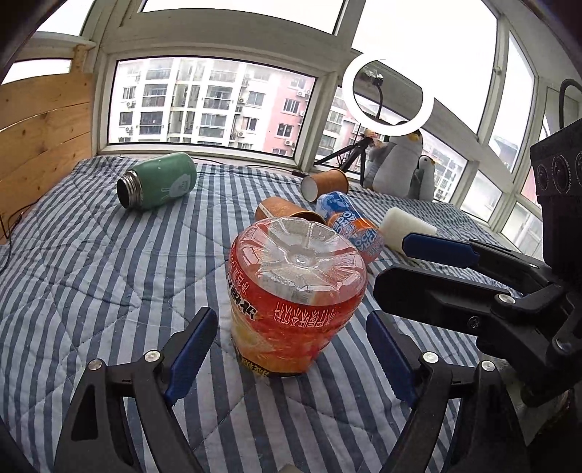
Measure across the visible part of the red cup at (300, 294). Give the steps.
Actual span ≈ 7.5 cm
Opposite edges: (230, 299), (364, 291)
Apparent span = √((364 - 230)² + (299 - 291)²) = 134 px
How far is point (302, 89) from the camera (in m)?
0.575
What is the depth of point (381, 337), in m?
0.092
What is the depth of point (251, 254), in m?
0.119
